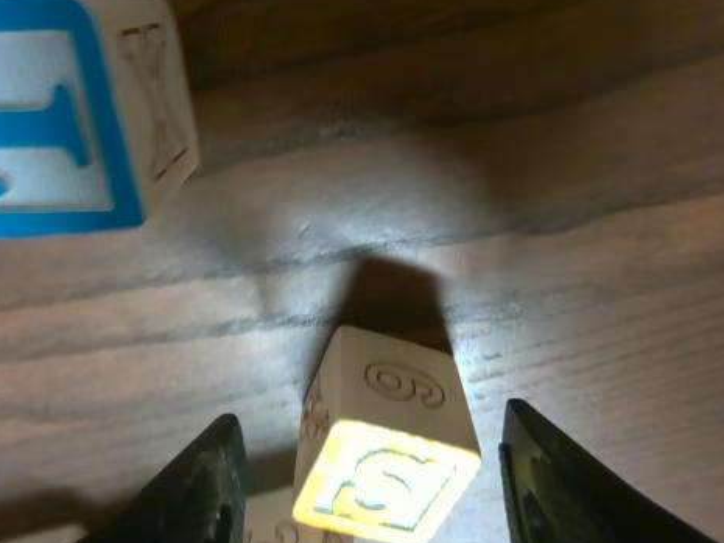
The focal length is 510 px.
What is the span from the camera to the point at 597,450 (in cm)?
13.8

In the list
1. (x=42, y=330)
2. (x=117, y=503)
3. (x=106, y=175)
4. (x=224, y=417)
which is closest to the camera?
(x=106, y=175)

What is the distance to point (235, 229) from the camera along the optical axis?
0.105 m

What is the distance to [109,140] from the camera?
2.57 inches

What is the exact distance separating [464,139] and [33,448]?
0.440 ft

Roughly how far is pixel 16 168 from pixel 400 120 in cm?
6.2

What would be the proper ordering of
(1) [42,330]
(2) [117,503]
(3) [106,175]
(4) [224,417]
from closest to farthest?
(3) [106,175] → (4) [224,417] → (1) [42,330] → (2) [117,503]

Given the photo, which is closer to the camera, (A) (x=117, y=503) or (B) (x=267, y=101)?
(B) (x=267, y=101)

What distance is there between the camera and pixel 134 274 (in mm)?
109

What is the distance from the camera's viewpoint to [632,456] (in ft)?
0.458

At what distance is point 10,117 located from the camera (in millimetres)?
63

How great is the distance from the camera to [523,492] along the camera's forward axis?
0.287ft

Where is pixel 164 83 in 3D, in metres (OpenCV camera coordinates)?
(-0.031, -0.030, 0.079)

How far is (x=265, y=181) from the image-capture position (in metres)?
0.100

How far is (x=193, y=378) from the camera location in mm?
123

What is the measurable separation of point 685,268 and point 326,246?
8.0 cm

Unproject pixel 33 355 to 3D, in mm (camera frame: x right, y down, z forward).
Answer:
(-78, 20, 119)

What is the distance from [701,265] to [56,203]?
12.5 centimetres

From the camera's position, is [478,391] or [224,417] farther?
[478,391]

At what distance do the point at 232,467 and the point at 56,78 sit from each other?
0.218 ft

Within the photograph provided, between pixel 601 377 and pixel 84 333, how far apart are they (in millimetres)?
125

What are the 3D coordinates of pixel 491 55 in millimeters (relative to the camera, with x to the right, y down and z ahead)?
(23, -39, 90)

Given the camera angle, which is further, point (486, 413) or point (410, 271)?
point (486, 413)
